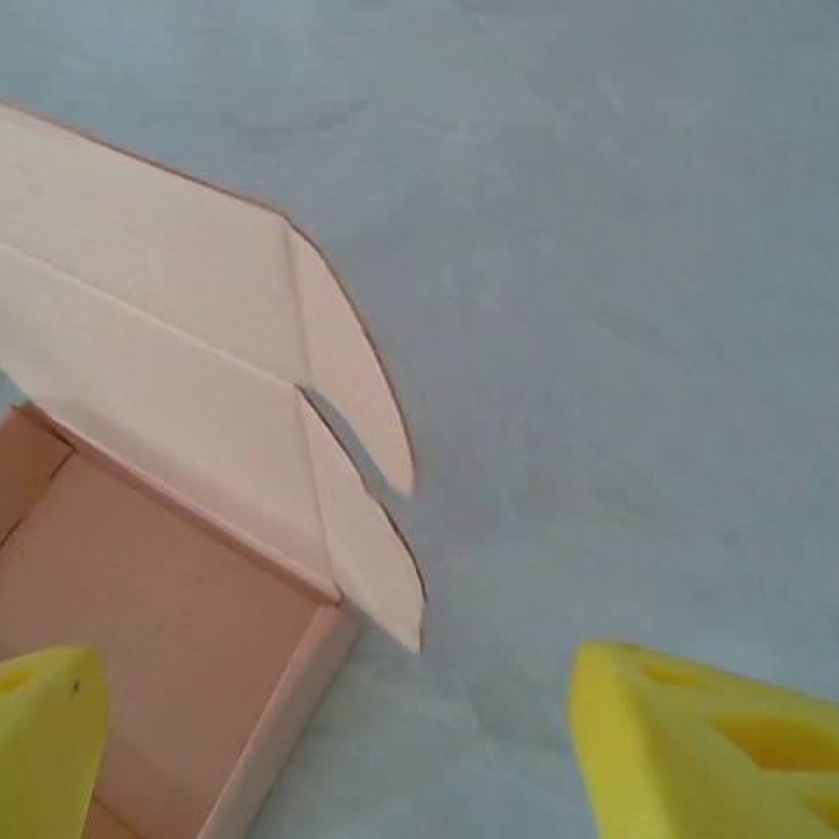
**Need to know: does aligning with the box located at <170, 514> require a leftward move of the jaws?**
Yes.

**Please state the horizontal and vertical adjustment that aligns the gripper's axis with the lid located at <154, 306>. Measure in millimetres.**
Left 38 mm, up 30 mm.

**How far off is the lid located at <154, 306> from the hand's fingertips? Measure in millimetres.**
88 mm.

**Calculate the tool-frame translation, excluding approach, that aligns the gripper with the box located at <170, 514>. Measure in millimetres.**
Left 64 mm, down 83 mm.

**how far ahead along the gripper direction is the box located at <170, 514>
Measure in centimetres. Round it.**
16 cm.

